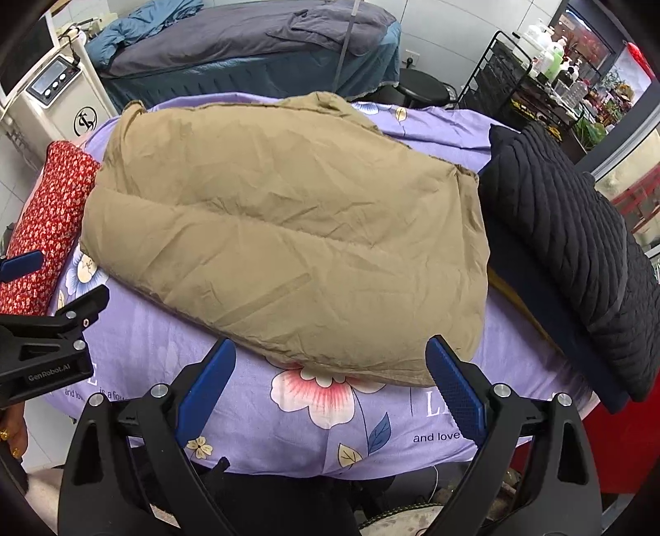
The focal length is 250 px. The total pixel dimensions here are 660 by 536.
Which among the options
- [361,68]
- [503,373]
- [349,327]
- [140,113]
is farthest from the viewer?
[361,68]

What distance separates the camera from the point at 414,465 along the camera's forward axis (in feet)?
0.829

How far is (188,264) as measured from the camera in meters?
0.200

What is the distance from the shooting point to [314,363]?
0.204m

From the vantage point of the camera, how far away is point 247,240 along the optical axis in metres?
0.199

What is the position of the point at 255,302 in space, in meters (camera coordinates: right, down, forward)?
(-0.058, 0.030, 0.194)

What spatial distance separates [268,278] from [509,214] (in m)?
0.289

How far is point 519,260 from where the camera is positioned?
273mm

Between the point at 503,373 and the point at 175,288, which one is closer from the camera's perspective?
the point at 175,288

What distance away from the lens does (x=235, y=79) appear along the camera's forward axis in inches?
29.42

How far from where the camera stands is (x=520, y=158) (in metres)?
0.242

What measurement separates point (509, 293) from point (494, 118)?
33.43 inches

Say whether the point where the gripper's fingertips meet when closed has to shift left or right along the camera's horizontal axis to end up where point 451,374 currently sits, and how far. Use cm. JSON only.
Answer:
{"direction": "right", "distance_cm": 4.6}

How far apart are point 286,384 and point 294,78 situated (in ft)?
3.117

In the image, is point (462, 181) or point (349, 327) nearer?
point (349, 327)

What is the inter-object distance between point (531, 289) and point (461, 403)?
32.0 cm

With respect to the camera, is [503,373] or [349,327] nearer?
[349,327]

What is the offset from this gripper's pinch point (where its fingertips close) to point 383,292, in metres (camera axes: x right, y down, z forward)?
(0.040, -0.016, 0.061)

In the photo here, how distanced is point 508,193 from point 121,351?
0.548m

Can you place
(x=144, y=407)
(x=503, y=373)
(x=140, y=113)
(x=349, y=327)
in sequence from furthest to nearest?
(x=503, y=373) > (x=140, y=113) > (x=349, y=327) > (x=144, y=407)

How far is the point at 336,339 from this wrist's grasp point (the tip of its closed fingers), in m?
0.062

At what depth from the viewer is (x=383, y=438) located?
244 millimetres

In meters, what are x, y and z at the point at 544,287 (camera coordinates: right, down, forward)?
(0.297, 0.030, 0.254)

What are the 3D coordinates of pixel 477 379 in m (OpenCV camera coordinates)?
(0.053, 0.041, 0.072)

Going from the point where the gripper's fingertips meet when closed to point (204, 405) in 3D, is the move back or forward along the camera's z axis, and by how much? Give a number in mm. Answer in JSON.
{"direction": "back", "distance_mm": 56}

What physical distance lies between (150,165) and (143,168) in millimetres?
11

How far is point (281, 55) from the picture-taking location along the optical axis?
0.636 meters
